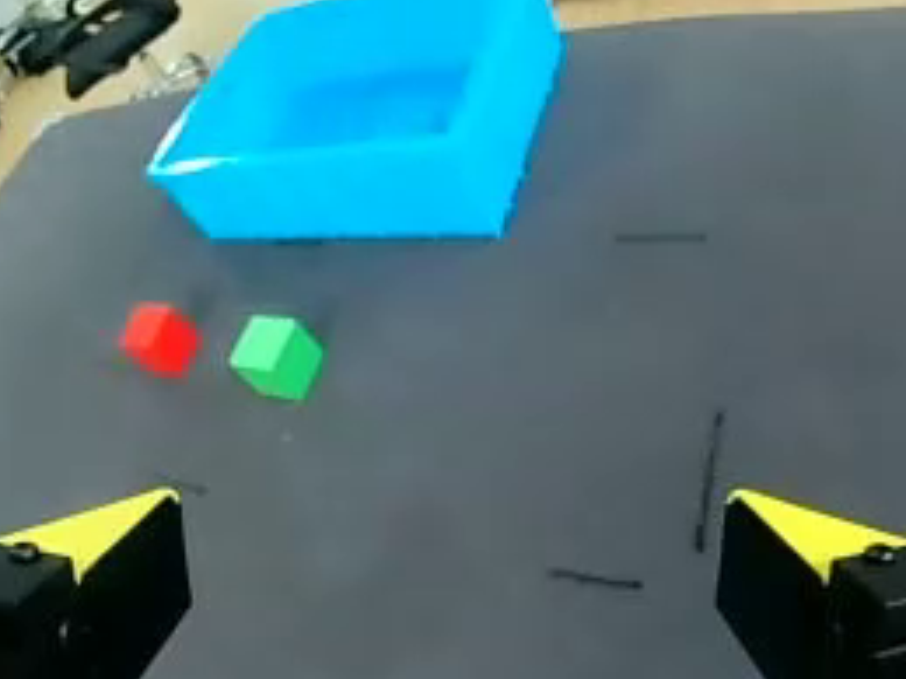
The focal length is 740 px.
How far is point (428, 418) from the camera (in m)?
0.330
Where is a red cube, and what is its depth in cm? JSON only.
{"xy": [155, 341], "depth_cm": 40.0}
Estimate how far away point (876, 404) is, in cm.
25.1
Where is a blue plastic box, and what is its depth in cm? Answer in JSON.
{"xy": [372, 113], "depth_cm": 50.7}
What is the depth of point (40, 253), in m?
0.585
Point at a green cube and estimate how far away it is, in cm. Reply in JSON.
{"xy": [274, 358], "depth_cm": 35.1}
